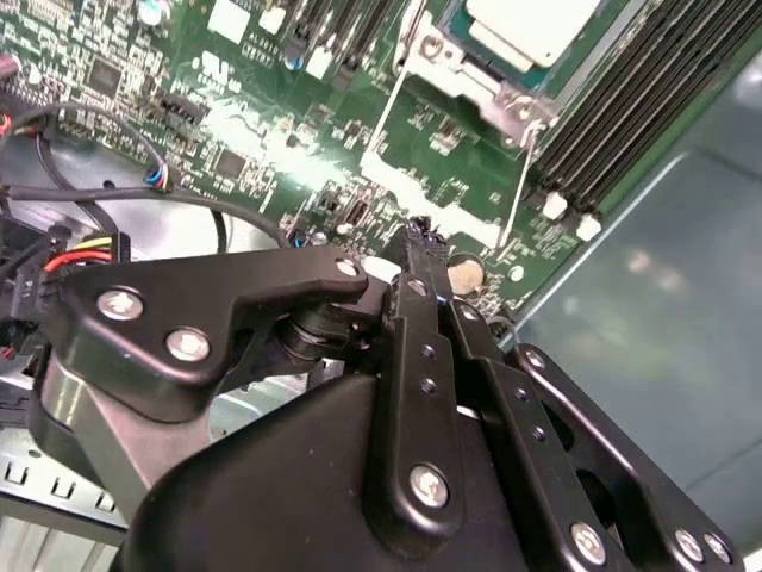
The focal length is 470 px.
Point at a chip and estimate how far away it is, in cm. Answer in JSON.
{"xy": [104, 78], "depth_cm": 19.1}
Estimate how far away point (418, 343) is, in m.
0.097
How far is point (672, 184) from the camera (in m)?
0.199
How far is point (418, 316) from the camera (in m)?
0.111
